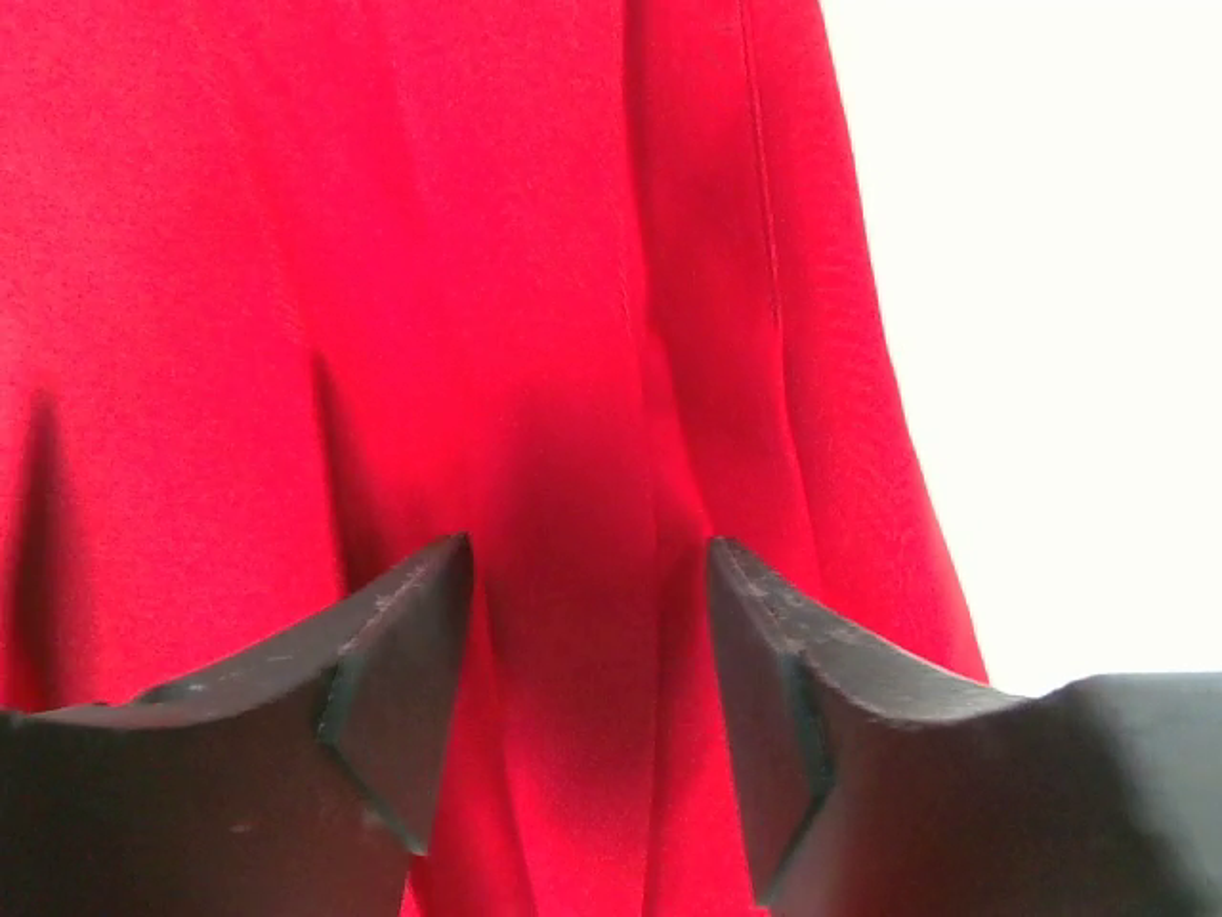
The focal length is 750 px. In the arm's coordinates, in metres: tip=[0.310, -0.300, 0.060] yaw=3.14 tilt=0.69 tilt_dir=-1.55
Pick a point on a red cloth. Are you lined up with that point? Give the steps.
Red cloth: at (371, 277)
Where the gripper would land, going straight down: (586, 531)
Offset right in the image ≈ -0.046 m
Offset up in the image ≈ 0.054 m
Image right, in the arm's axes = (cos(yaw), sin(yaw)) = (cos(3.14), sin(3.14)) = (-1.000, 0.002)
Image up, in the arm's axes = (-sin(yaw), cos(yaw)) = (-0.002, -1.000)
Move = offset right · image right + offset up · image up = -0.046 · (-1.000, 0.002) + 0.054 · (-0.002, -1.000) = (0.046, -0.054) m
New position = tip + move = (0.310, -0.300) + (0.046, -0.054) = (0.356, -0.354) m
Length of the move = √(0.046² + (-0.054)²) = 0.071 m
Lined up (within 0.02 m)? 0.071 ≥ 0.02, so no
